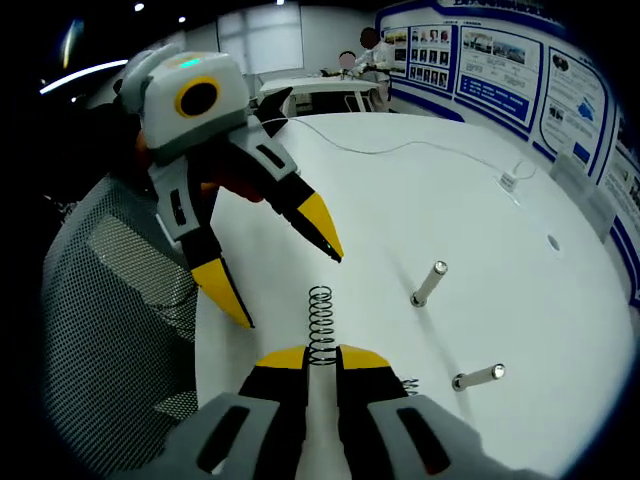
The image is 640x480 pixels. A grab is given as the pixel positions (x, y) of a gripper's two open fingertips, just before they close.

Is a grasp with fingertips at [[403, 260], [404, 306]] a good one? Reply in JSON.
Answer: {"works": false, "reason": "misses"}

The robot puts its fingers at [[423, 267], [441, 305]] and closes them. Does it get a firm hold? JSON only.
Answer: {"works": true}

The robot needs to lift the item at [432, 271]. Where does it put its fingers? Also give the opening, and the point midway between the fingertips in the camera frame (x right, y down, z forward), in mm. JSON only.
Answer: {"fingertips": [[397, 278], [455, 294]], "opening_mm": 58, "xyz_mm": [91, 35, 167]}

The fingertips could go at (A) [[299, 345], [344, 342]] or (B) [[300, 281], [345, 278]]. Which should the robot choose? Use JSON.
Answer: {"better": "A", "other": "misses"}

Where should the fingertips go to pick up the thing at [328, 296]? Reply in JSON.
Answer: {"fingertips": [[298, 315], [345, 314]]}

